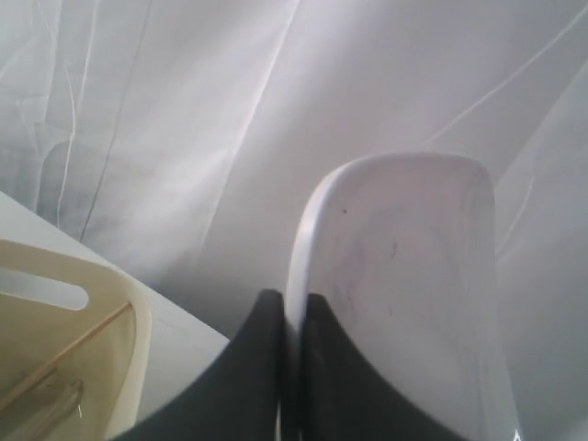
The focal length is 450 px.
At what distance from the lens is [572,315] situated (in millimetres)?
446

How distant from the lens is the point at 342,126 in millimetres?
458

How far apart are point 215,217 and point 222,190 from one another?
0.129 ft

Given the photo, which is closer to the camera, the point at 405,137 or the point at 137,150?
the point at 405,137

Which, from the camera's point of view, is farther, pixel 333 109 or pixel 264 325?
pixel 333 109

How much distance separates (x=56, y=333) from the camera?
0.371 meters

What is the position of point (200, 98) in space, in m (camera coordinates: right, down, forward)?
(-0.104, -0.118, 0.512)

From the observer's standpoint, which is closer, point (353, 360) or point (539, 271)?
point (353, 360)

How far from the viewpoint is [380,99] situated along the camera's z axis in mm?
434

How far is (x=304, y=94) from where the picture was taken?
46.1 centimetres

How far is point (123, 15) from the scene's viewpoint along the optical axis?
1.678 ft

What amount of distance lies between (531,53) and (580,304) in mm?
243

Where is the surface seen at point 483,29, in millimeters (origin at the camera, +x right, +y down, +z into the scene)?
(160, -145, 383)

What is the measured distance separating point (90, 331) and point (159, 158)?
0.259 m

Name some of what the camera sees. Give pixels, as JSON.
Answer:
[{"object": "large white square plate", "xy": [405, 276]}]

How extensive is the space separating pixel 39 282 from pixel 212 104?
0.822 feet

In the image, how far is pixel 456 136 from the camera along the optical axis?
1.381ft

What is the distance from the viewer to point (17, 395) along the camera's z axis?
373mm
